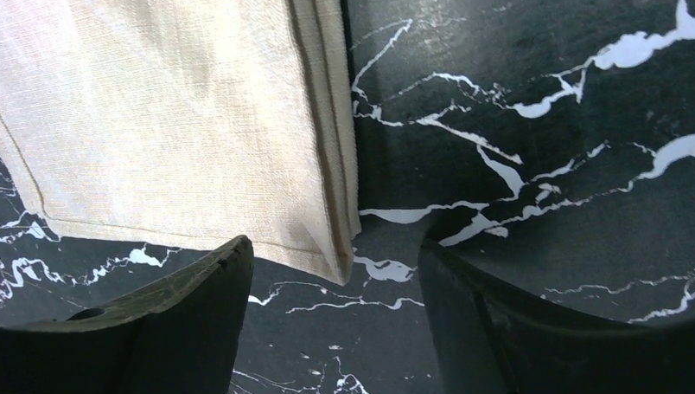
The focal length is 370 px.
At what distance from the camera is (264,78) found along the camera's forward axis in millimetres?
136

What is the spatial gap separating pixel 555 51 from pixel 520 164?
0.116 feet

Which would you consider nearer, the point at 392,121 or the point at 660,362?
the point at 660,362

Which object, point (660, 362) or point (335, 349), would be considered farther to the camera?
point (335, 349)

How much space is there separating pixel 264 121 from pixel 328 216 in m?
0.045

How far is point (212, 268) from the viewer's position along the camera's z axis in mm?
105

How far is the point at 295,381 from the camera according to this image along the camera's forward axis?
0.224 metres

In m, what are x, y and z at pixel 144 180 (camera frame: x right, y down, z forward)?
(-0.105, -0.009, 0.191)

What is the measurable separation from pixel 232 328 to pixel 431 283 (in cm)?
6.9

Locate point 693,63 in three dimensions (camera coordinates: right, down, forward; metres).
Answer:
(0.090, -0.035, 0.098)

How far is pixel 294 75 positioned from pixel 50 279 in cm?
29.8

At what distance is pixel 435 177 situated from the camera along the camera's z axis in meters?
0.138

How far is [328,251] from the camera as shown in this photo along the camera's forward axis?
0.485 feet

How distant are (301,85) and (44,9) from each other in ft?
0.456

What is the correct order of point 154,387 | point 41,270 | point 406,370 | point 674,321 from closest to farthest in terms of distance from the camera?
point 154,387
point 674,321
point 406,370
point 41,270

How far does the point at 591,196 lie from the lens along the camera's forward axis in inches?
4.75

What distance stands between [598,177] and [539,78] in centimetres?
3.7

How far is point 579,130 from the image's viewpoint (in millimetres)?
114

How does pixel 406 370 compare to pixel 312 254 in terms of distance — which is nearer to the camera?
pixel 312 254

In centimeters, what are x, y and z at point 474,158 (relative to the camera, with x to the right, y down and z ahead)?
(4.4, -1.3, 13.0)

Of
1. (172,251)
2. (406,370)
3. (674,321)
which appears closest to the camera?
(674,321)

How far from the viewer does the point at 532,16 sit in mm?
107

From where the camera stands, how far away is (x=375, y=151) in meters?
0.143
